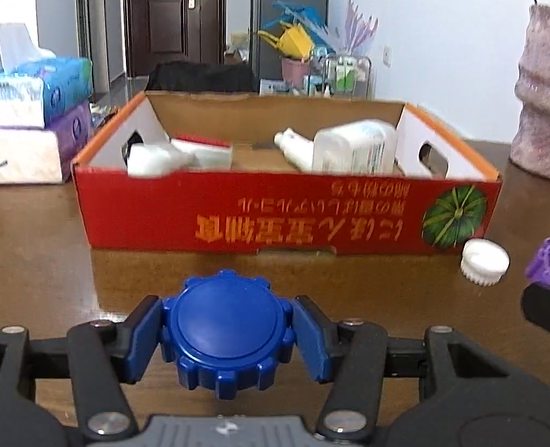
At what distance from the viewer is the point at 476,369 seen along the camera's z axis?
8.5 cm

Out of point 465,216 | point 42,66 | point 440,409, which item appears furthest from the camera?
point 42,66

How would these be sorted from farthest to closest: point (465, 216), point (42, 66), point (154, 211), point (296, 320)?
point (42, 66), point (465, 216), point (154, 211), point (296, 320)

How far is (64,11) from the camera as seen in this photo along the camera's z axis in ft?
8.12

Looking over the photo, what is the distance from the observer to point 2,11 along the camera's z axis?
1925mm

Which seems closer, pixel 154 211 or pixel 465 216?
pixel 154 211

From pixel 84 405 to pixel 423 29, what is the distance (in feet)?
5.37

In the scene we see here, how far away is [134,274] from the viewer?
0.900 feet

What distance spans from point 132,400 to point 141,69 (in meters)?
4.77

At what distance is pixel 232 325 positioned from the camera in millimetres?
134

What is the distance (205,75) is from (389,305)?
155.3 centimetres

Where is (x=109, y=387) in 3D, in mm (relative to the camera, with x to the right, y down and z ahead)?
(-31, 32, 69)

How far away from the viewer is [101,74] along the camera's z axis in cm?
341.5

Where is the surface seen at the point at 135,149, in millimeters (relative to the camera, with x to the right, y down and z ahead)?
(-77, -41, 214)

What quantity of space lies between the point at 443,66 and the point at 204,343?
1.41 metres

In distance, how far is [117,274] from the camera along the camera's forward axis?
0.895 ft

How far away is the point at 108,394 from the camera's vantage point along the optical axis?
0.219 feet

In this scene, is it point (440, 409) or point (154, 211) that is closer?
point (440, 409)

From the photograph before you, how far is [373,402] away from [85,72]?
1.616 ft

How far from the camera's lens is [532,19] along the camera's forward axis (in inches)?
17.30

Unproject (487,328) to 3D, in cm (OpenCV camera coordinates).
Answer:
(14.9, 7.3, 24.7)

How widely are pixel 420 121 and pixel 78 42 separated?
3.32 meters

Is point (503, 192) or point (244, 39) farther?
point (244, 39)
